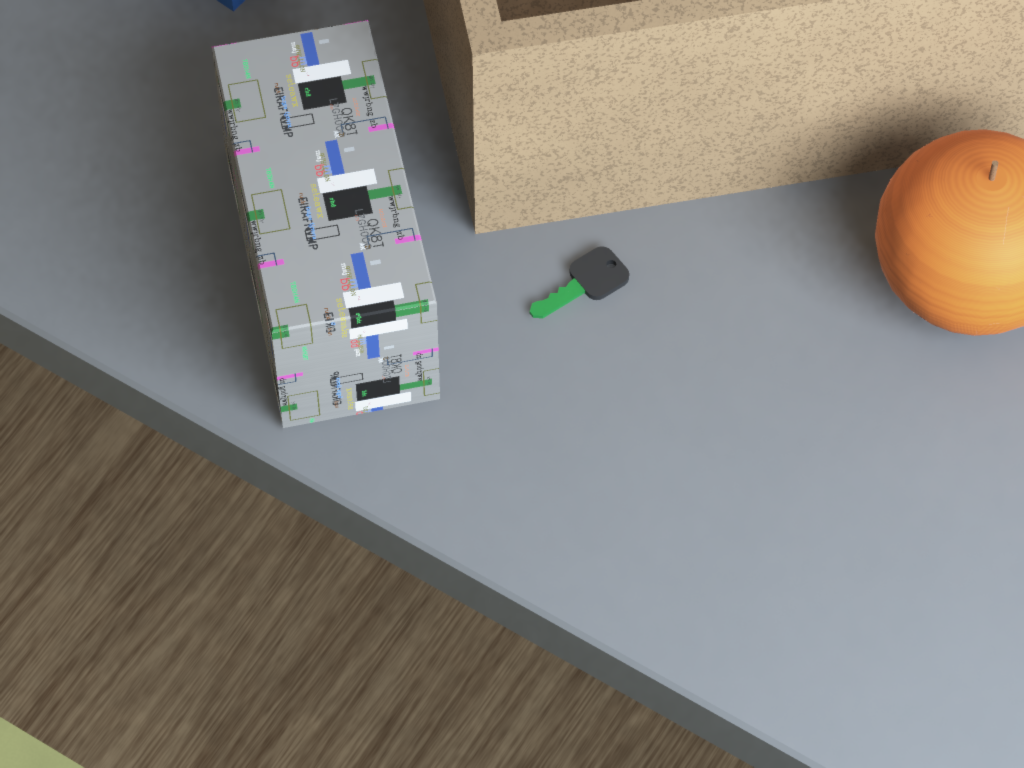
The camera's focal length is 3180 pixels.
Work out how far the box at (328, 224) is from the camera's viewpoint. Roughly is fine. 4 ft.
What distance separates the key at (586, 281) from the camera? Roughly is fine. 4 ft.
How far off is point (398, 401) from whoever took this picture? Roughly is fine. 4 ft.
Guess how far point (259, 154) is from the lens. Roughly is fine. 4 ft.
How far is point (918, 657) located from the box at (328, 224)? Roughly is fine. 1 ft.
